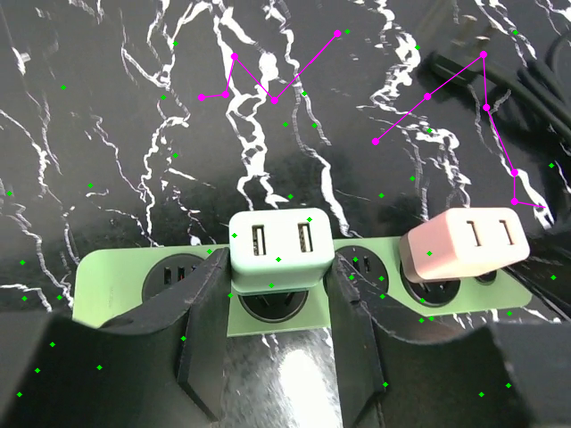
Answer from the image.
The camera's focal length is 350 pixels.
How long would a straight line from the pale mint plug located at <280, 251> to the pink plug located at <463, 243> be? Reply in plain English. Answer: The actual distance between the pale mint plug located at <280, 251> and the pink plug located at <463, 243> is close to 7.8 centimetres.
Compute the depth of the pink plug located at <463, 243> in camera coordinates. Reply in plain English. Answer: The z-distance from the camera to the pink plug located at <463, 243> is 14.6 centimetres.
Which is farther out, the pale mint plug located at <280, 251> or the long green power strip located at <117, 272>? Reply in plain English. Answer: Comparing the pale mint plug located at <280, 251> with the long green power strip located at <117, 272>, the object at greater depth is the long green power strip.
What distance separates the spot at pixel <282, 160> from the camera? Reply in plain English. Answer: The camera is separated from the spot at pixel <282, 160> by 23.3 centimetres.
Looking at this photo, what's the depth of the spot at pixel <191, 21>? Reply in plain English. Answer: The distance from the camera to the spot at pixel <191, 21> is 24.1 centimetres.
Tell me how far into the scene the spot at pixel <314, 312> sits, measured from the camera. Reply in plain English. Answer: In this image, the depth of the spot at pixel <314, 312> is roughly 17.5 centimetres.
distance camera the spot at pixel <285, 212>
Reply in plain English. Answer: The spot at pixel <285, 212> is at a depth of 13.8 centimetres.
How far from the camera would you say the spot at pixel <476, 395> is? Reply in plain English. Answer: From the viewpoint of this photo, the spot at pixel <476, 395> is 4.3 centimetres away.
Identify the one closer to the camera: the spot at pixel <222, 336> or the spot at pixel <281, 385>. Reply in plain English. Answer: Between the spot at pixel <222, 336> and the spot at pixel <281, 385>, the one more in the foreground is the spot at pixel <222, 336>.
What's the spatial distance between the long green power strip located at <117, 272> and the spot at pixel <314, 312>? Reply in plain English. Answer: The 3D distance between the long green power strip located at <117, 272> and the spot at pixel <314, 312> comes to 9.9 centimetres.
